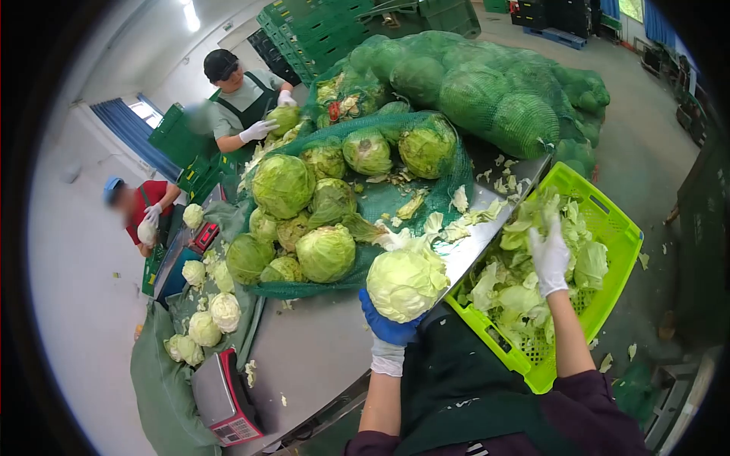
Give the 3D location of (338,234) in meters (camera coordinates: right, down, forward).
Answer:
(-0.114, -0.013, 0.551)

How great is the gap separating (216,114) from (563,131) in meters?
1.607

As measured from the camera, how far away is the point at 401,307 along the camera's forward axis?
0.375 meters

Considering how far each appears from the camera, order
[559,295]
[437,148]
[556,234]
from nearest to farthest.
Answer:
[559,295]
[556,234]
[437,148]

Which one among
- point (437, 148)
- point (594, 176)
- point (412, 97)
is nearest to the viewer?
point (437, 148)

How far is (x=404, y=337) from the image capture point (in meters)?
0.422

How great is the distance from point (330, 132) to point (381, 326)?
537mm

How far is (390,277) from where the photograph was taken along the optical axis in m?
0.373

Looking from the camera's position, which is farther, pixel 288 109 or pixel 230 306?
pixel 288 109

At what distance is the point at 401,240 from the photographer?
1.949 feet

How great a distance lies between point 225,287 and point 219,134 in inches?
34.24

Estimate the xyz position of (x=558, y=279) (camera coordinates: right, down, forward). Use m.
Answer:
(0.310, 0.071, 0.332)

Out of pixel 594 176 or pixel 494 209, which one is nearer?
pixel 494 209

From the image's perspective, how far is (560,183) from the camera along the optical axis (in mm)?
600

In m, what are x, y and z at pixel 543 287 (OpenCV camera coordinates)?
(0.282, 0.084, 0.342)

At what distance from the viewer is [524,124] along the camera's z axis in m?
0.356

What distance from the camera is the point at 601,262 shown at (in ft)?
1.304

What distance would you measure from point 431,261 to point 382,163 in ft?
1.215

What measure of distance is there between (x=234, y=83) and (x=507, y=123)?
4.099ft

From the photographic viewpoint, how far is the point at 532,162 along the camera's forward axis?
55.4 cm

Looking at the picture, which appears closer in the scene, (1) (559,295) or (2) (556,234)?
(1) (559,295)

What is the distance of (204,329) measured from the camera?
0.604 metres

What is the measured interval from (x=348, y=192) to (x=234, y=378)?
2.350 feet
